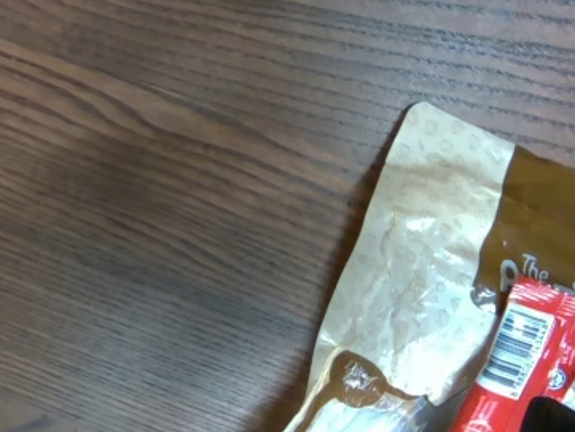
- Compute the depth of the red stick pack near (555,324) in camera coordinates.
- 6.9 in
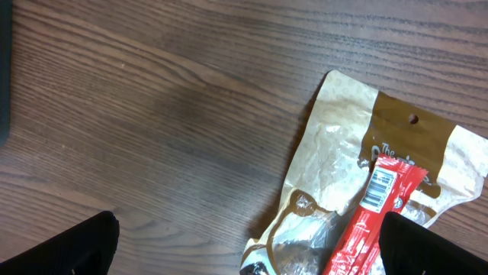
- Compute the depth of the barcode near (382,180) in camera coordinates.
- 7.0 in
